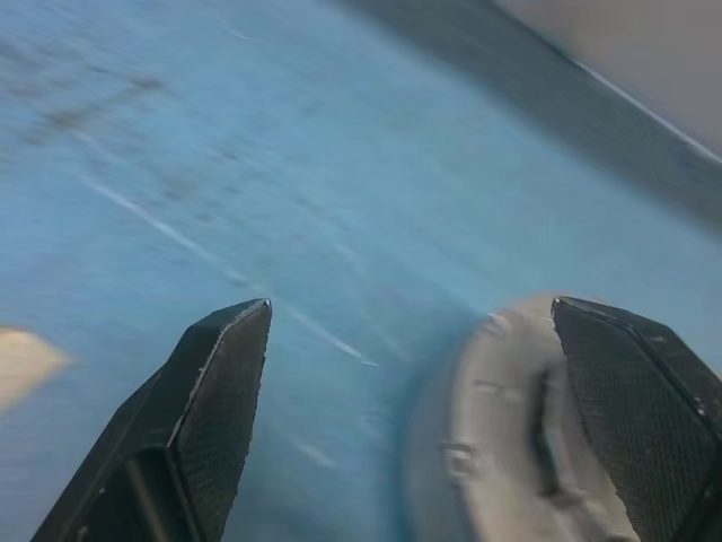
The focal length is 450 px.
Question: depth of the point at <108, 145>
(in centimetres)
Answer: It's roughly 15.2 centimetres from the lens.

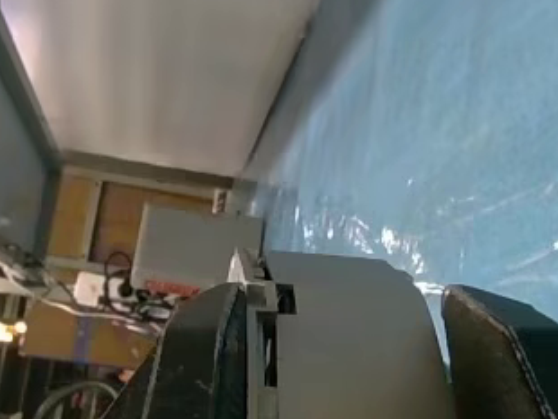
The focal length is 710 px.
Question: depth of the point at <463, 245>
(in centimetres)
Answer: It's roughly 29.7 centimetres from the lens.

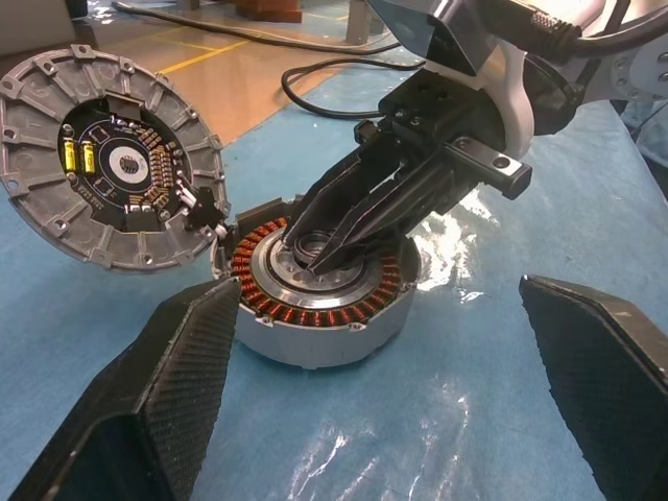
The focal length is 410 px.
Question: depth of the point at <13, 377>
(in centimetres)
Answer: It's roughly 15.6 centimetres from the lens.

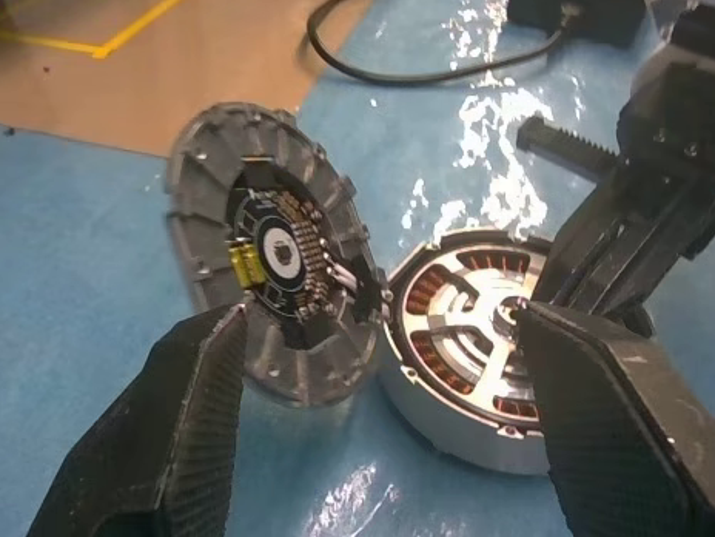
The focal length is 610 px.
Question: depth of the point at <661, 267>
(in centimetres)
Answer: It's roughly 18.4 centimetres from the lens.

